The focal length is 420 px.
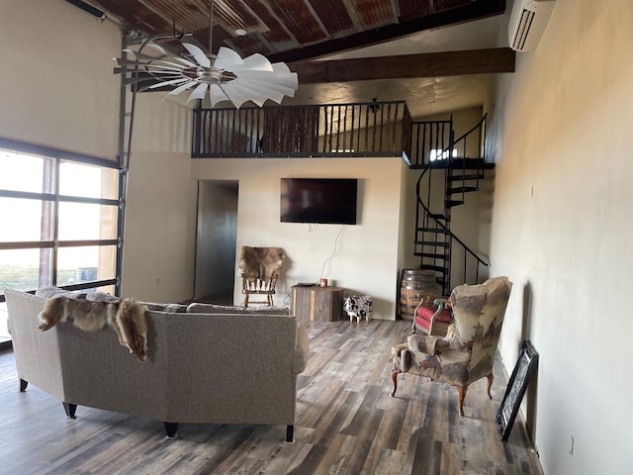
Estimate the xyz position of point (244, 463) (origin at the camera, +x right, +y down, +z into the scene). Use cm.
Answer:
(-43, 136, 251)

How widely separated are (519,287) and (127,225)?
16.9 ft

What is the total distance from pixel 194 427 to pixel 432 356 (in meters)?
1.86

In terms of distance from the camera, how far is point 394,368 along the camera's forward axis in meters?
3.54

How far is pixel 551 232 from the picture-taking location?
274 cm

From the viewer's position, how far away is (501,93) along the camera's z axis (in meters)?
6.18

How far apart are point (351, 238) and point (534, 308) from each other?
373 cm

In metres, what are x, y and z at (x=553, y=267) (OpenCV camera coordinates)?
(1.49, 0.19, 2.63)

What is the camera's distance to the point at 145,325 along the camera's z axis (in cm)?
262

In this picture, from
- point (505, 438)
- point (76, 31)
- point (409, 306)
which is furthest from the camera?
point (409, 306)

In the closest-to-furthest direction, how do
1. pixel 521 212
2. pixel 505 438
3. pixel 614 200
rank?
1. pixel 614 200
2. pixel 505 438
3. pixel 521 212

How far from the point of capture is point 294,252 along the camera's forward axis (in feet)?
22.8

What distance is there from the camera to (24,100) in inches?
175

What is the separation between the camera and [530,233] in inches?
136

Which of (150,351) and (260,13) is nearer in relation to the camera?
(150,351)

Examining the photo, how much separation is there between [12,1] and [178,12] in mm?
1834

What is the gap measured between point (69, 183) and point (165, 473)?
417 centimetres

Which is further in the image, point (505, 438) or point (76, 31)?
point (76, 31)

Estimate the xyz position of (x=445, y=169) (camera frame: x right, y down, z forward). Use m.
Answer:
(2.39, -1.26, 7.75)

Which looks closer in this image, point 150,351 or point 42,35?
point 150,351

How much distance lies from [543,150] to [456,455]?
2210 mm

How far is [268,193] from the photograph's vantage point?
7.08 metres

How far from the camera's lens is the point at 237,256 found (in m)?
7.13
